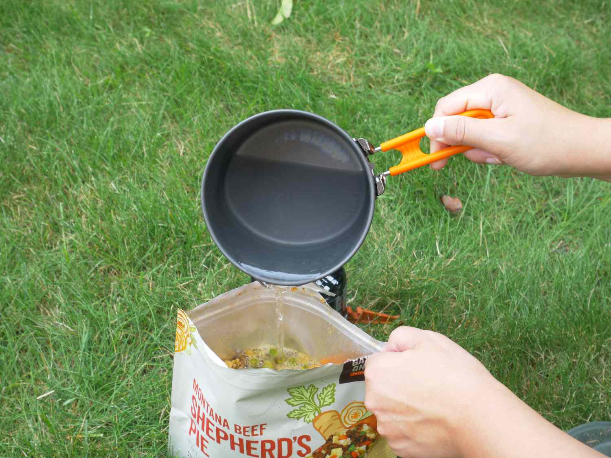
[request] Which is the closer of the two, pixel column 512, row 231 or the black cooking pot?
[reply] the black cooking pot
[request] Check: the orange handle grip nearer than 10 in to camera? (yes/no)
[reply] no
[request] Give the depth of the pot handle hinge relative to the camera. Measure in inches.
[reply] 26.6 in
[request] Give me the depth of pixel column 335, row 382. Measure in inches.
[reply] 27.2 in
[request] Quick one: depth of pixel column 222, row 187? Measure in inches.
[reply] 28.5 in
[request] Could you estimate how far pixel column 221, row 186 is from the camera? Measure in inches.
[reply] 28.5 in
